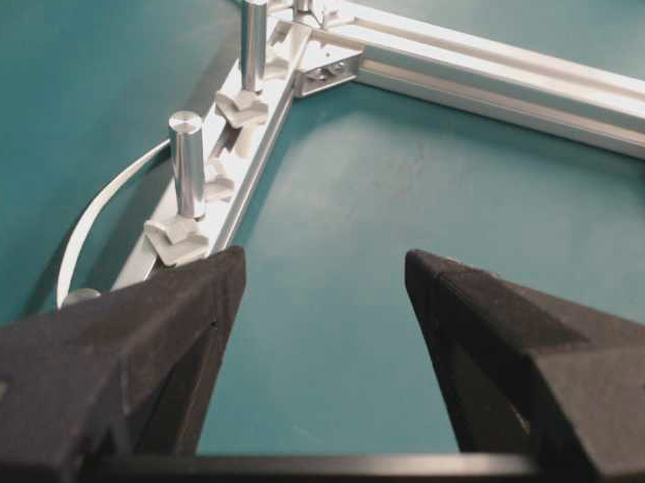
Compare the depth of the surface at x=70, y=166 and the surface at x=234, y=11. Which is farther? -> surface at x=234, y=11
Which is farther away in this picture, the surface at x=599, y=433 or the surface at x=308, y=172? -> surface at x=308, y=172
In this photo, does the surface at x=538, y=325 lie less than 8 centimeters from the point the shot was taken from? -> Nope.
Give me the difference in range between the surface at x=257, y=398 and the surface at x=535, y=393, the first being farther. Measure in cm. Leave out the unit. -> 17.3
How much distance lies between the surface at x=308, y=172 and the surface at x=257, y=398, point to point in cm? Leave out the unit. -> 12.2
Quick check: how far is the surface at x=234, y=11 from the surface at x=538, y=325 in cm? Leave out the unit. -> 34.4
